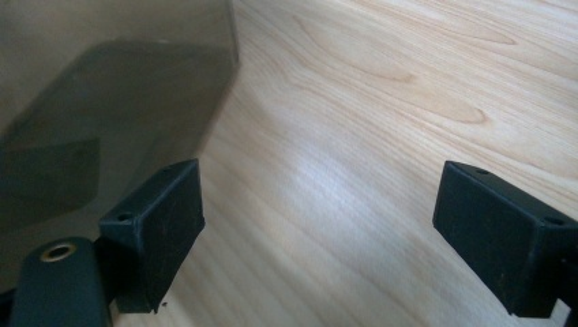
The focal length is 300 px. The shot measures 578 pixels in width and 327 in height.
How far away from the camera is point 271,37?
19.8cm

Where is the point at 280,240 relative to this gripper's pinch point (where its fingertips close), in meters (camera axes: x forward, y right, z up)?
(0.008, -0.012, -0.025)

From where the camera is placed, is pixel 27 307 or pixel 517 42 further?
pixel 517 42

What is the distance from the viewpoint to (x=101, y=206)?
13.1 centimetres

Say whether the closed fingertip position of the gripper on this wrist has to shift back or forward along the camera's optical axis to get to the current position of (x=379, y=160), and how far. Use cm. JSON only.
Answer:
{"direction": "forward", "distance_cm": 2.3}

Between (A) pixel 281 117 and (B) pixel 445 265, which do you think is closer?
(B) pixel 445 265

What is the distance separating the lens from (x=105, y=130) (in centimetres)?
16.7

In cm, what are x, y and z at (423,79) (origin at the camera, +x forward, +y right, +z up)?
(16.1, 7.3, 4.5)

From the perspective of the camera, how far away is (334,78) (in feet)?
0.554

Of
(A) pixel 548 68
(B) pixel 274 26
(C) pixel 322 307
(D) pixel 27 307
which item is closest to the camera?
(D) pixel 27 307

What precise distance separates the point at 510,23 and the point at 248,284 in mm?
210

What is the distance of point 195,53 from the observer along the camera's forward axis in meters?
0.197

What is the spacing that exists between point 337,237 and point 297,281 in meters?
0.023

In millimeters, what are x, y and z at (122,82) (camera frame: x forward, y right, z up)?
(189, -107, 52)

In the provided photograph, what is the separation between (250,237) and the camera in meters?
0.123

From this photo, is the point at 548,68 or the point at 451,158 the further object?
the point at 548,68

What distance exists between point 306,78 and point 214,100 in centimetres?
5.4

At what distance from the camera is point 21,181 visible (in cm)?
15.0

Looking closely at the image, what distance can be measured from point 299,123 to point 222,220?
0.062 m

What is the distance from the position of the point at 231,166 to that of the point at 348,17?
13.5 cm

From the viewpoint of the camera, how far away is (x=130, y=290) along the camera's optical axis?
0.216 feet

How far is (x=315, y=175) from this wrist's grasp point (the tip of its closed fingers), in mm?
23

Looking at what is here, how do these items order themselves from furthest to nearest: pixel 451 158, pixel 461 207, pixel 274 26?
pixel 274 26 → pixel 451 158 → pixel 461 207

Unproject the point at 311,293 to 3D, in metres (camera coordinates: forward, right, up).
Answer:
(0.108, 0.008, -0.048)

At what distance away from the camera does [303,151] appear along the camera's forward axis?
14.3 centimetres

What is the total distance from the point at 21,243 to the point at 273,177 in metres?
0.108

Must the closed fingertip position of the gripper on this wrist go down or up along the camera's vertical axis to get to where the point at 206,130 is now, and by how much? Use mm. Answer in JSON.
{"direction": "up", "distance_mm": 24}
